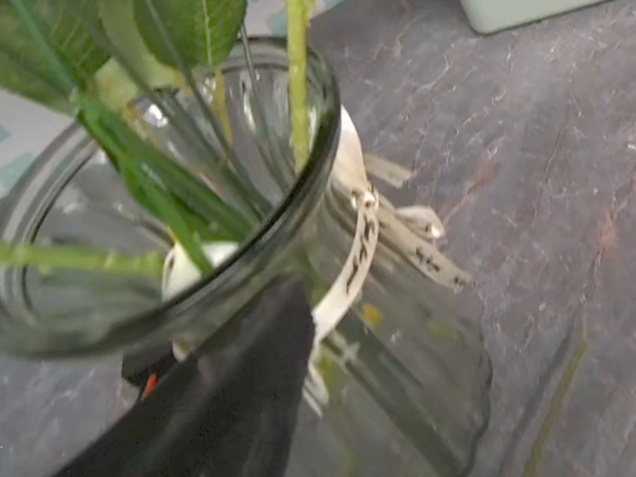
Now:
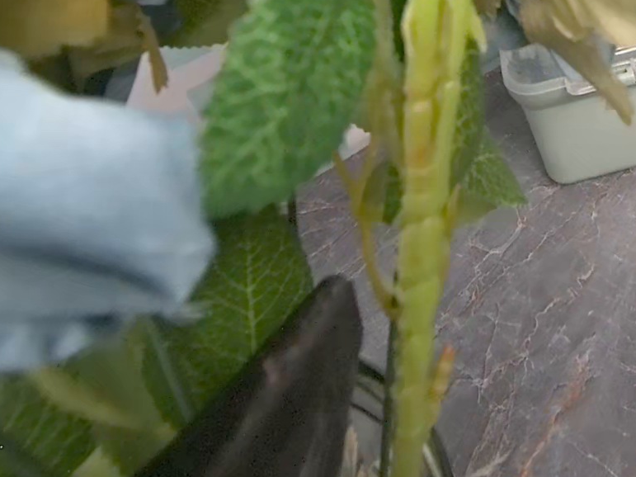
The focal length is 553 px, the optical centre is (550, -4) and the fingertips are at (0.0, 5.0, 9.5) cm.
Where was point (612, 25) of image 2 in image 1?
out of view
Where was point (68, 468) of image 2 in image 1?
[93, 65]
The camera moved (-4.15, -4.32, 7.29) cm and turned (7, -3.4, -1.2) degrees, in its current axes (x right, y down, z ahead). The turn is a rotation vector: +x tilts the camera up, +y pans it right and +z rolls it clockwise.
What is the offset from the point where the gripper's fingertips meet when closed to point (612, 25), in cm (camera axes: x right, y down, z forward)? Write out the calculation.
In image 1: out of view, so can't triangulate
Depth by eye ~ 8.1 cm
Right of the camera = (x - centre x) * depth / focal length = (612 - 550) * 8.1 / 553 = 0.9 cm
Down from the camera = (y - centre y) * depth / focal length = (25 - (-4)) * 8.1 / 553 = 0.4 cm
Offset = (right, down, depth) - fingertips = (0.9, 0.4, 8.1) - (0.0, 5.0, 9.5) = (0.9, -4.6, -1.4) cm
Would the fingertips close on that exact spot? no
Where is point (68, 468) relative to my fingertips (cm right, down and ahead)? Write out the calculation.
In image 1: (93, 65)
Lens distortion: small
Without the rotation = (93, 65) rotated by (-7, 3.4, 1.2) degrees = (135, 121)
Parallax in y = 121 - 468 = -347 px
Pixels from centre = 121 - (-4) = 125 px
Depth = (focal length * move down - pixels from centre * move ahead) / parallax = (553 * (-4.32) - 125 * 7.29) / (-347) = (-2388.96 - 911.25) / (-347) = -3300.21 / (-347) = 9.5 cm
Right of the camera ~ -8.3 cm
Down from the camera ~ 7.6 cm
Offset = (right, down, depth) - fingertips = (-8.3, 7.6, 9.5) - (0.0, 5.0, 9.5) = (-8.3, 2.6, 0.0) cm
Would the fingertips close on that exact spot? no
